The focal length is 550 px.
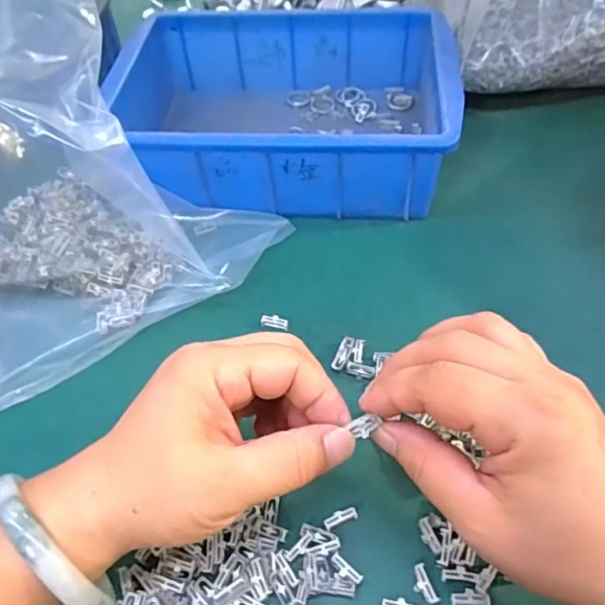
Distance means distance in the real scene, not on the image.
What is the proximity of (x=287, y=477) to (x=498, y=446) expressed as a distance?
7.5 centimetres

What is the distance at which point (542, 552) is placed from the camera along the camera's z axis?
0.567ft

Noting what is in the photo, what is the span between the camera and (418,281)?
36.1 cm

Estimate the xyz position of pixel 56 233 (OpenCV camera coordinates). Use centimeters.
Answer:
(-16.2, -4.6, 36.0)

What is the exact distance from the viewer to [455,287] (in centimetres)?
35.4

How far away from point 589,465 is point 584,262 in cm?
22.3

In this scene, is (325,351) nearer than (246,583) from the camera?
No

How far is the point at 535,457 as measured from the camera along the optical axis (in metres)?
0.174

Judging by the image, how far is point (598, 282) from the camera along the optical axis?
1.146 feet

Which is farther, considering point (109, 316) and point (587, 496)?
point (109, 316)

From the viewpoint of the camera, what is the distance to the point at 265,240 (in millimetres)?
371

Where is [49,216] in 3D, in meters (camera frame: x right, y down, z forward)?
(-0.169, -0.057, 0.366)

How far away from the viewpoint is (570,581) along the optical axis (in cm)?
17.2

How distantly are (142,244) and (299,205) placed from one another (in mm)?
113

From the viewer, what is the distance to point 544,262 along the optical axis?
36.1 cm

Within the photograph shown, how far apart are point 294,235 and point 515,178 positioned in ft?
0.576

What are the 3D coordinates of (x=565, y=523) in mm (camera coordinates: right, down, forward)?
(80, 68, 168)

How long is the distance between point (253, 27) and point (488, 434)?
0.394 m

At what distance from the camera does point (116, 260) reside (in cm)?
36.0

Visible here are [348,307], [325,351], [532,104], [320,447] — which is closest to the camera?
[320,447]

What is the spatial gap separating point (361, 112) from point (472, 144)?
3.72 inches

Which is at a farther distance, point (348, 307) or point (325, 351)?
point (348, 307)

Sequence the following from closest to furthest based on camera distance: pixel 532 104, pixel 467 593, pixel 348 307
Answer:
pixel 467 593, pixel 348 307, pixel 532 104
